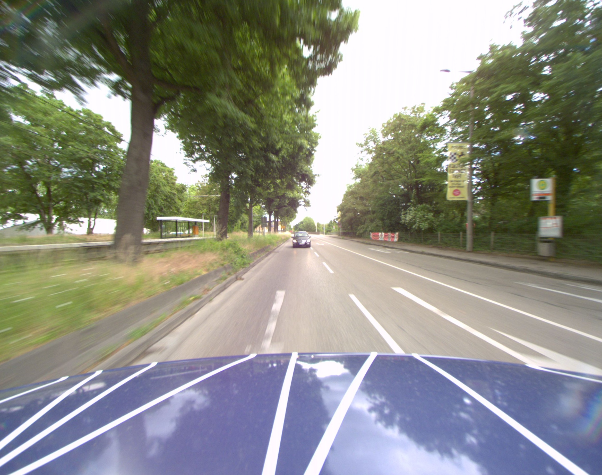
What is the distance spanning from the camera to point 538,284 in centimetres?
750

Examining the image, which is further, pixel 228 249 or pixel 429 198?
pixel 429 198

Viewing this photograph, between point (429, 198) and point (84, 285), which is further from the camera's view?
point (429, 198)

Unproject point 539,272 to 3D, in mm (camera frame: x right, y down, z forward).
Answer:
(8690, 1278, 8764)

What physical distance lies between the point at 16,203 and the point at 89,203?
17.9 ft

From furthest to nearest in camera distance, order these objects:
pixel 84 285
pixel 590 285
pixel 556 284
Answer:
1. pixel 556 284
2. pixel 590 285
3. pixel 84 285

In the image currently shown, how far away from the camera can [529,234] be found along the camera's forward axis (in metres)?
12.8

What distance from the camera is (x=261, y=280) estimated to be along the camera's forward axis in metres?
8.27

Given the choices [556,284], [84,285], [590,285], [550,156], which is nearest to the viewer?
[84,285]

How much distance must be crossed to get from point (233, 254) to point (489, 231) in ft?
54.3

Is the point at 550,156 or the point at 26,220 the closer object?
the point at 550,156

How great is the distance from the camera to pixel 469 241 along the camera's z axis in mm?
14784

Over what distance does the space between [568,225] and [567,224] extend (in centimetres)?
12

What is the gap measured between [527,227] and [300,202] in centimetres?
2866

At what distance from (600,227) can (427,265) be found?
21.3 feet

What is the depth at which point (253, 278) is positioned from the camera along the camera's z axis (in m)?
8.54

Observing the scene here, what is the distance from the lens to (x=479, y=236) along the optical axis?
54.2 feet

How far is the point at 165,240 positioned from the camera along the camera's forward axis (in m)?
24.7

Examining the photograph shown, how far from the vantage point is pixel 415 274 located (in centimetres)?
888

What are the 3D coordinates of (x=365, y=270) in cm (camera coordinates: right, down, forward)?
(263, 135, 962)

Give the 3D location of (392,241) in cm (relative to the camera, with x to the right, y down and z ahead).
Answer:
(1068, 43, 2775)

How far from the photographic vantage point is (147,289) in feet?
14.8

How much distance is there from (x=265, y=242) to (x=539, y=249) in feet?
51.5
